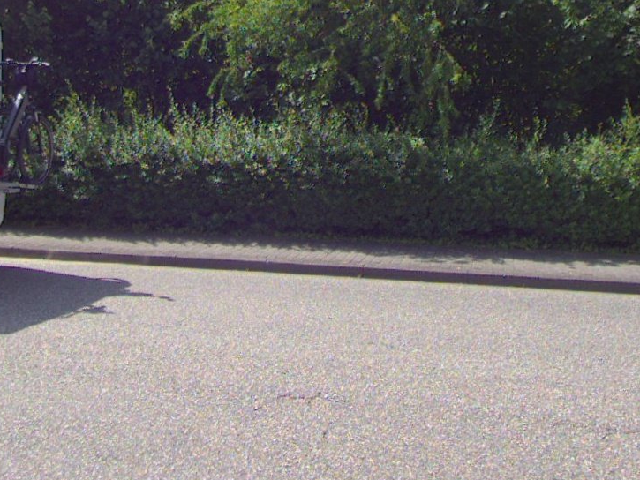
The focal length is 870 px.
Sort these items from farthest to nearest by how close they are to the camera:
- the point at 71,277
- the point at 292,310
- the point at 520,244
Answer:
the point at 520,244
the point at 71,277
the point at 292,310

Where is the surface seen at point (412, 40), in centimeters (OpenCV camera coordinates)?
(113, -241, 1097)

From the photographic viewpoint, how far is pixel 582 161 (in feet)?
32.4

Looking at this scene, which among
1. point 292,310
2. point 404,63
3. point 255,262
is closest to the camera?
point 292,310

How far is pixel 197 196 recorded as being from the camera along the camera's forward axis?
1069 centimetres

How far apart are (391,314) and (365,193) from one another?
3.72m

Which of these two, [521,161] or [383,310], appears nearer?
[383,310]

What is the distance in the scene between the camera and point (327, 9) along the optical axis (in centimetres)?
1172

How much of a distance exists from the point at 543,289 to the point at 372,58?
4.17m

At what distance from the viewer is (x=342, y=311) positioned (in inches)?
265

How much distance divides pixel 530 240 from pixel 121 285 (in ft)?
15.6

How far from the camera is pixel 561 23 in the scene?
39.4ft

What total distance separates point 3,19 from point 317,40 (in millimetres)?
4984

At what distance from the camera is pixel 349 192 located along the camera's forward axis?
405 inches

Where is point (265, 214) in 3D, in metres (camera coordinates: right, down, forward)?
(-0.69, -0.30, 10.74)

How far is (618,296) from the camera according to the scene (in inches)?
310

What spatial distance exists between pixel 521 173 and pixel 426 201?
1.08 meters

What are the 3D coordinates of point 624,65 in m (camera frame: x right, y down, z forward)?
(3.73, -2.10, 11.32)

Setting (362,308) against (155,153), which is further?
(155,153)

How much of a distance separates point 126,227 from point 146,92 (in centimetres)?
362

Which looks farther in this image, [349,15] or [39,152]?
[349,15]

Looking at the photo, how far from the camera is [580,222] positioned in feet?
32.5

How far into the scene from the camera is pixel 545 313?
22.7 feet
